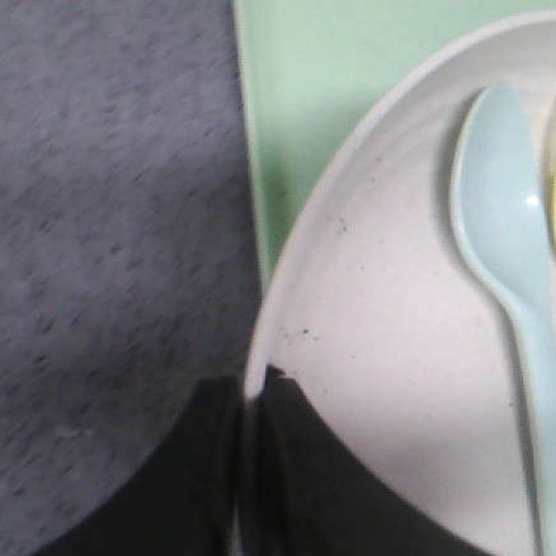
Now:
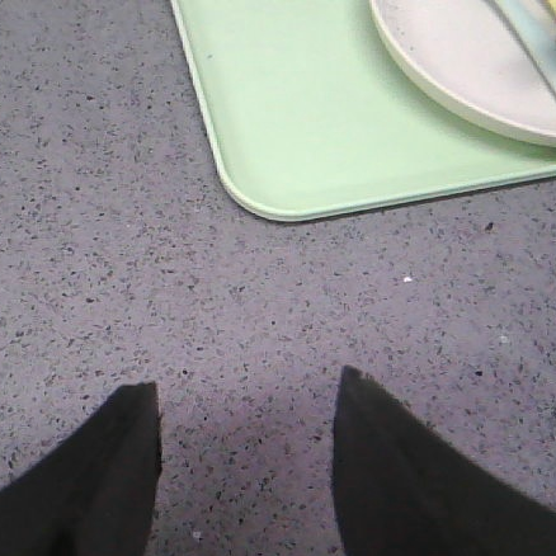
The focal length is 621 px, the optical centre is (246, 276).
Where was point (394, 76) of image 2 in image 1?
hidden
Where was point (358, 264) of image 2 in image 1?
hidden
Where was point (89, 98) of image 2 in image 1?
[111, 247]
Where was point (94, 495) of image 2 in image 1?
on the gripper
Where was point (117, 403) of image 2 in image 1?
on the gripper
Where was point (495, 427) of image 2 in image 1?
out of view
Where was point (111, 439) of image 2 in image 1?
on the gripper
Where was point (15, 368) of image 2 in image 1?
out of view
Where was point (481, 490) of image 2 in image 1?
on the gripper
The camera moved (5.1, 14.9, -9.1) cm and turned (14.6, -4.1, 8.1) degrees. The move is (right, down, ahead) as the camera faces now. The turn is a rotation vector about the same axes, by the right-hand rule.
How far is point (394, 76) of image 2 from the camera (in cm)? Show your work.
In image 1: hidden, so can't triangulate
Depth by eye ~ 34.9 cm
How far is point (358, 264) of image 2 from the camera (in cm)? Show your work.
In image 1: hidden, so can't triangulate
Depth by eye ~ 29.1 cm
